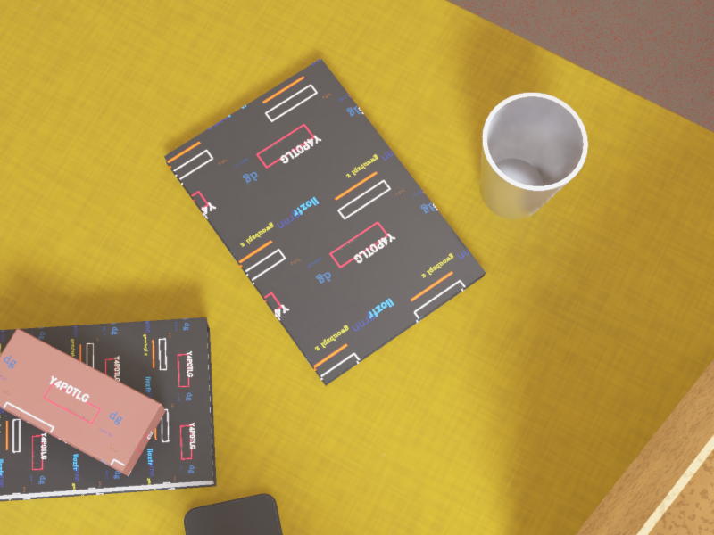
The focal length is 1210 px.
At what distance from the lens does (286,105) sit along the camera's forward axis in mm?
964

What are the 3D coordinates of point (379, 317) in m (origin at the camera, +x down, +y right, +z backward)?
(0.038, 0.017, -0.917)

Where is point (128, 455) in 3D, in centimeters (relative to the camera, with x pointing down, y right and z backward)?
(12.9, -15.7, -82.6)

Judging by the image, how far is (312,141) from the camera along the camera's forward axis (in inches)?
37.65

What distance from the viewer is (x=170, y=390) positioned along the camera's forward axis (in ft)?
2.85

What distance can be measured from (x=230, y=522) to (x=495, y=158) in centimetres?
34.9

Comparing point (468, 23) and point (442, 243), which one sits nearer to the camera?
point (442, 243)

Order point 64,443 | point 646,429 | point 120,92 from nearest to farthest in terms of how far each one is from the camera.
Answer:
point 64,443, point 646,429, point 120,92

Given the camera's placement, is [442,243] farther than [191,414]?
Yes

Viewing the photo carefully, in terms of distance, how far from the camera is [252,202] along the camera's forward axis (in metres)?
0.94

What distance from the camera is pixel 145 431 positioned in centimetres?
83.3

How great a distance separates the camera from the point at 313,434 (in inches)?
35.47

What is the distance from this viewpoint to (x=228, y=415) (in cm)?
90.2

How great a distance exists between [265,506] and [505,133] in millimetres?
334

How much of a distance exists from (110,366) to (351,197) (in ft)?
0.74

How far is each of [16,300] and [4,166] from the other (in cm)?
11.1

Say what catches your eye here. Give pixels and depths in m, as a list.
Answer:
- book (324, 220): 0.938 m
- box (76, 402): 0.835 m

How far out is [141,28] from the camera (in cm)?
99.2
